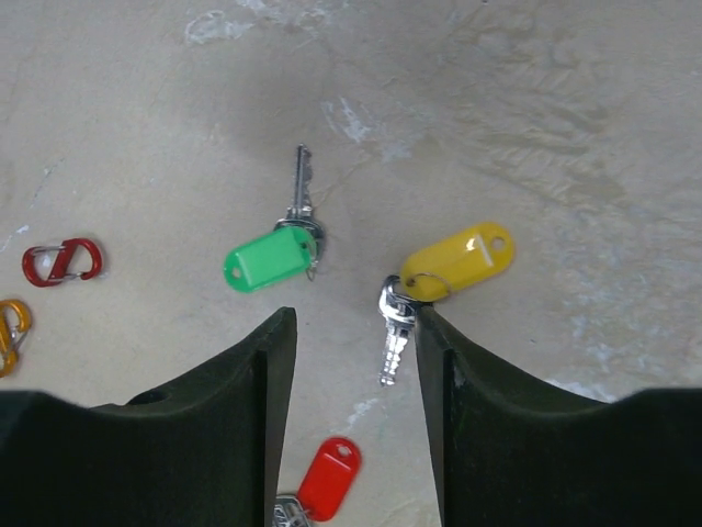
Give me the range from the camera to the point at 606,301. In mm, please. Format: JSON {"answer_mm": 175}
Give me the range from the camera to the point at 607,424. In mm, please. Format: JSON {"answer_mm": 41}
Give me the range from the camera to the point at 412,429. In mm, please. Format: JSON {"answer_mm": 202}
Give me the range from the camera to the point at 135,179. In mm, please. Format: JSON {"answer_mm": 214}
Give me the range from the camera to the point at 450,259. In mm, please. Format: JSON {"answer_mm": 181}
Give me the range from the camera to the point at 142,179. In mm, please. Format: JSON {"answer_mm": 214}
